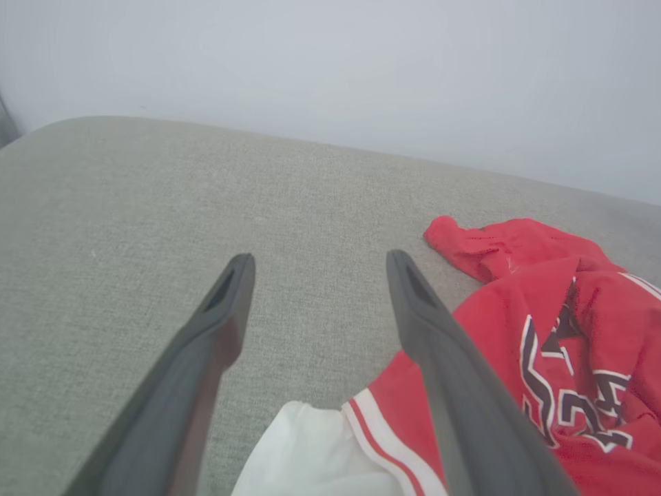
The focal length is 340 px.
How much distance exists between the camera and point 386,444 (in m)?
0.166

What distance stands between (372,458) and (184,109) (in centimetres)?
62.9

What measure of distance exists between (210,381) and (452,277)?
0.783 feet

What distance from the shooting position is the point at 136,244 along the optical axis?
259mm

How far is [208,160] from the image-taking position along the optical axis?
364mm

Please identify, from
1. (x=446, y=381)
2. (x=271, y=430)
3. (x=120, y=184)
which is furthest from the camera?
(x=120, y=184)

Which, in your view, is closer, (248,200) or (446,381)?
(446,381)

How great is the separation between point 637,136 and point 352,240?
65.1cm

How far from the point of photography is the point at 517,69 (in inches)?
20.66

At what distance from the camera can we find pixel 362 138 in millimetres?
617

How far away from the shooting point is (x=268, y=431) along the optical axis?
17.6 centimetres

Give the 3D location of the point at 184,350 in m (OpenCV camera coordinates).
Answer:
(-0.031, 0.021, 0.072)

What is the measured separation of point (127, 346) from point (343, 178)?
0.257 metres

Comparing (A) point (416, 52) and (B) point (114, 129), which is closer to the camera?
(B) point (114, 129)

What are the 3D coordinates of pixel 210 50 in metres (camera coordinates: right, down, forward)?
(-0.194, -0.319, 0.533)

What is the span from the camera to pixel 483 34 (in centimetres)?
49.4

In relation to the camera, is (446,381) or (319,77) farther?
(319,77)

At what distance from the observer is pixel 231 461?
0.563ft

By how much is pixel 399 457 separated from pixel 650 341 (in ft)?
0.581

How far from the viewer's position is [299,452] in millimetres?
167

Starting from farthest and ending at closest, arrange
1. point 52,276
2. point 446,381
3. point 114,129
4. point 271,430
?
point 114,129 → point 52,276 → point 271,430 → point 446,381

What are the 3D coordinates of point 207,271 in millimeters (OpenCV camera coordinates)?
(-89, 17, 248)

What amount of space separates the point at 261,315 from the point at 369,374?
7.9 cm
